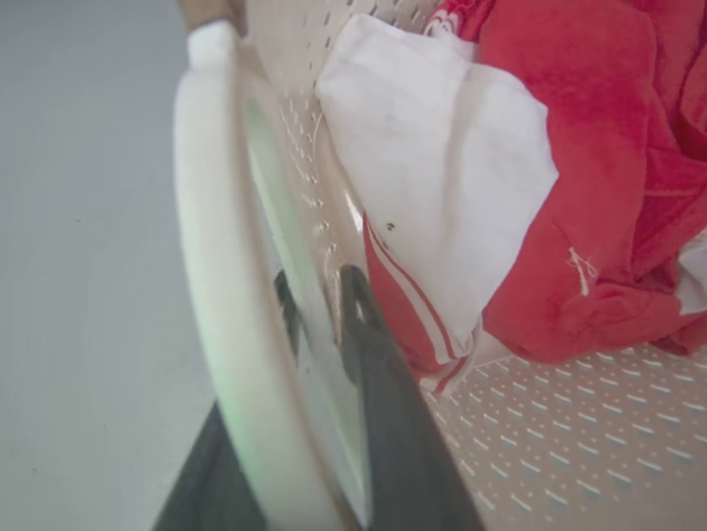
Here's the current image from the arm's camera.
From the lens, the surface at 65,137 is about two hundred twenty-three millimetres away.
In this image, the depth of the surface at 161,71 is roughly two hundred twenty-one millimetres.
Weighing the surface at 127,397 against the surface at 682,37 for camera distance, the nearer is the surface at 682,37.
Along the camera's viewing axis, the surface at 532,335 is one hundred ninety-seven millimetres out.
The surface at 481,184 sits one hundred seventy-six millimetres from the camera.
